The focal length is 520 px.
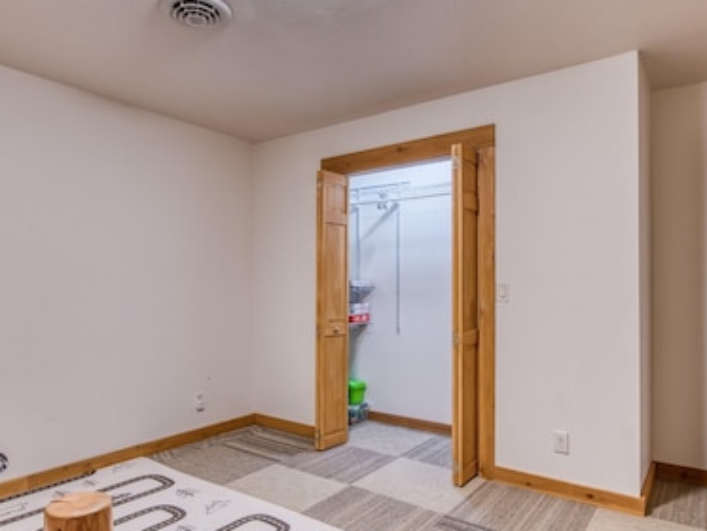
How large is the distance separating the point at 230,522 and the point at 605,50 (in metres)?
3.12

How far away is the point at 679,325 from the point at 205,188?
3.42 metres

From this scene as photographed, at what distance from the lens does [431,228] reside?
4.66 m

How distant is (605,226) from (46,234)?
10.6 feet

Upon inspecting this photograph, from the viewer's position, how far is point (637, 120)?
292cm

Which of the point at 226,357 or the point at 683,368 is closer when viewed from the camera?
the point at 683,368

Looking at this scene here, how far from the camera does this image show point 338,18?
2486mm

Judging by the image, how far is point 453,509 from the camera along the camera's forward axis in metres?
2.76

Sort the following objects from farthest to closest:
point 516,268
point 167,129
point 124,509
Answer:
point 167,129
point 516,268
point 124,509

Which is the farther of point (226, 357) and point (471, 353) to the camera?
point (226, 357)

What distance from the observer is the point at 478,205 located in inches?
136

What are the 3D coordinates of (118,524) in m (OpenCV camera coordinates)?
(-1.19, 1.30, 2.40)

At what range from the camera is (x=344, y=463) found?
3.47 metres

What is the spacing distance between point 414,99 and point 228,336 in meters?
2.29

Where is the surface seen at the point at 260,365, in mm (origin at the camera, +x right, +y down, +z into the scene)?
(-821, 878, 4383)

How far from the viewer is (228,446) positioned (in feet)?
12.2

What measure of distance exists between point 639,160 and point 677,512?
1.89m

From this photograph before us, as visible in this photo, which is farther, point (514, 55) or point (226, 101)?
point (226, 101)

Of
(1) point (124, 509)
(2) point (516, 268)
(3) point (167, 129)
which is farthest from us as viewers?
(3) point (167, 129)

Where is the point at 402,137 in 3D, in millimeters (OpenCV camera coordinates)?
(324, -869, 3754)

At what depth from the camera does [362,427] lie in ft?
14.7

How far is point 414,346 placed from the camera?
4641 millimetres

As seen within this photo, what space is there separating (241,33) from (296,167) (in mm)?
1739
